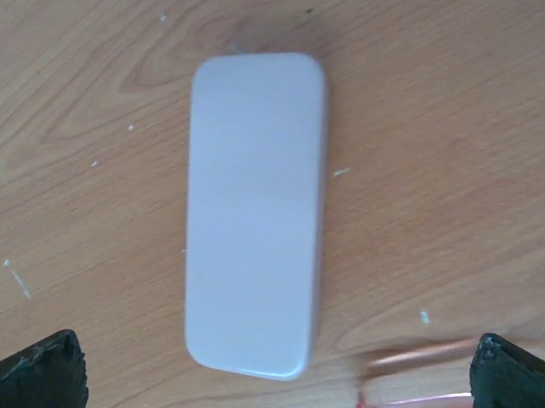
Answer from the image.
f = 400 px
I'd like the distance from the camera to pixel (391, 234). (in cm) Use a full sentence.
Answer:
Pixel (391, 234) sits 21.0 centimeters from the camera.
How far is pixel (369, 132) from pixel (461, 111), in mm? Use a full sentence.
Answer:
The direct distance between pixel (369, 132) and pixel (461, 111) works out to 46 millimeters.
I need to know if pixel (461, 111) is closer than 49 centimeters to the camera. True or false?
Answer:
true
